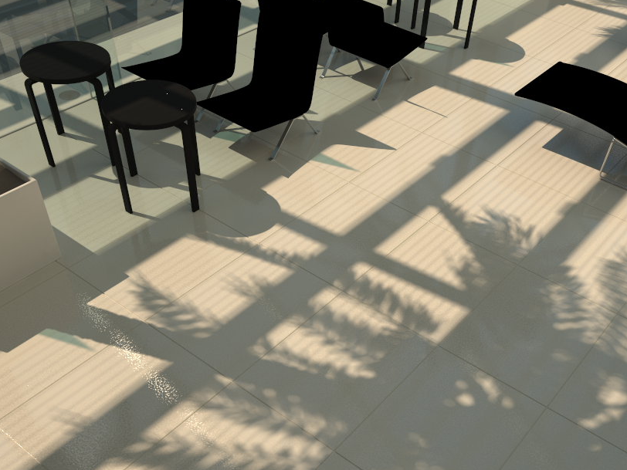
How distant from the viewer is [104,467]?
3651mm

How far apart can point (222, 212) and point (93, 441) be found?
2316mm

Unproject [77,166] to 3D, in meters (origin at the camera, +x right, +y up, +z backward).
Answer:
(-1.99, 0.55, -6.05)

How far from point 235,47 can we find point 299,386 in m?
3.72

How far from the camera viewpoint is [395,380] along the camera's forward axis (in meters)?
4.21

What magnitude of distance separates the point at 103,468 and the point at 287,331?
4.92 feet

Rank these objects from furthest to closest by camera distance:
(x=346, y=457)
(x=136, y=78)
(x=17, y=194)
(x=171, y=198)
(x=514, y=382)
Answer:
(x=136, y=78) > (x=171, y=198) > (x=17, y=194) > (x=514, y=382) > (x=346, y=457)

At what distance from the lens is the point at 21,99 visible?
639cm

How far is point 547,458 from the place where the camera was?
12.3 ft

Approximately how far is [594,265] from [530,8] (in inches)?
200

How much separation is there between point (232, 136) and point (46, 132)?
5.40ft

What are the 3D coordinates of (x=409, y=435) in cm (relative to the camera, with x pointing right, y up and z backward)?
(57, -118, -387)

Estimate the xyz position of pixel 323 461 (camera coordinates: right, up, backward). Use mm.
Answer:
(55, -1287, -3721)

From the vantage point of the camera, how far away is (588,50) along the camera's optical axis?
833 centimetres

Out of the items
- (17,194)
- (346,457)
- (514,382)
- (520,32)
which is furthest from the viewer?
(520,32)

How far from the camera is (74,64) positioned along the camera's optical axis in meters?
5.75

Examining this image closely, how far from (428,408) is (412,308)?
0.91m

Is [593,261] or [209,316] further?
[593,261]

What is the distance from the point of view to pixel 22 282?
487 centimetres

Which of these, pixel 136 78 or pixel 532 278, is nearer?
pixel 532 278

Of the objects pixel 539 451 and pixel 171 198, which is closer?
pixel 539 451

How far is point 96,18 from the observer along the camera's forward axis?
6.30 metres

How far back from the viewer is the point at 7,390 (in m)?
4.08
